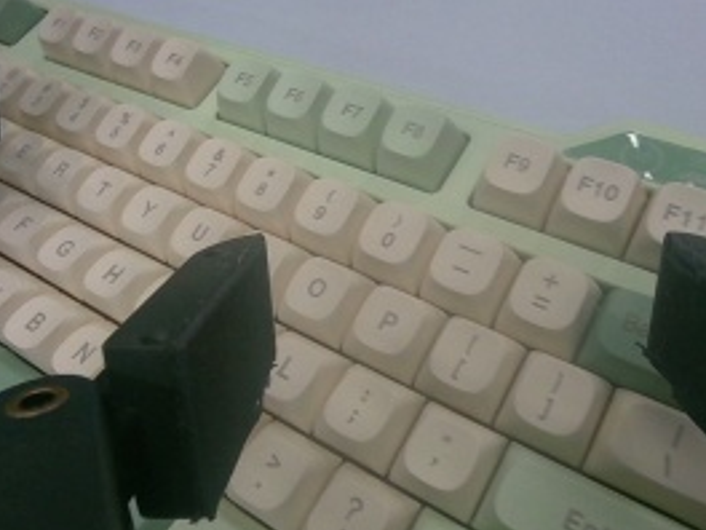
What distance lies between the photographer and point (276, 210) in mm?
145

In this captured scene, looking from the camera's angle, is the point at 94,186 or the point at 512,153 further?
the point at 94,186

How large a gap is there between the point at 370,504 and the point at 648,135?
0.105 m

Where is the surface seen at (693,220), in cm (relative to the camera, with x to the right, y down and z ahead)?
(6.9, -0.9, 11.0)

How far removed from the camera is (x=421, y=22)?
22.9 centimetres

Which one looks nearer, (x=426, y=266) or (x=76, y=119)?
(x=426, y=266)

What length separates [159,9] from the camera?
278 mm

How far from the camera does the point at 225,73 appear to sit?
0.569 ft

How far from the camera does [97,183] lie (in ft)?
0.558

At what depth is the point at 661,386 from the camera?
10.1 centimetres

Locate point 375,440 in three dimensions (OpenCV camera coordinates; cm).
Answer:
(0.5, 3.3, 11.1)

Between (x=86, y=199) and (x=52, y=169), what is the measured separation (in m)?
0.020

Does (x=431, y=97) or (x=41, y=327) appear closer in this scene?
(x=41, y=327)

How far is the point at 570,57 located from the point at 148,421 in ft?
0.617

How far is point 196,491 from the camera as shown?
71mm

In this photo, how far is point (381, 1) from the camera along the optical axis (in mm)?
243

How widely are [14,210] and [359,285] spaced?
0.106 metres

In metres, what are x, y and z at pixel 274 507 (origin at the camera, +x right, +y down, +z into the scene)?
(-0.014, 0.045, 0.110)

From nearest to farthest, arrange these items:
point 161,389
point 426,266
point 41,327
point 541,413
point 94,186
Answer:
point 161,389 < point 541,413 < point 426,266 < point 41,327 < point 94,186

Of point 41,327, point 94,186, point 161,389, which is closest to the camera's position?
point 161,389

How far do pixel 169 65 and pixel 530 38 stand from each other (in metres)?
0.125

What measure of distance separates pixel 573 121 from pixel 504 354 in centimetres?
10.5

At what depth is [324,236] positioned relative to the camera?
0.138 meters
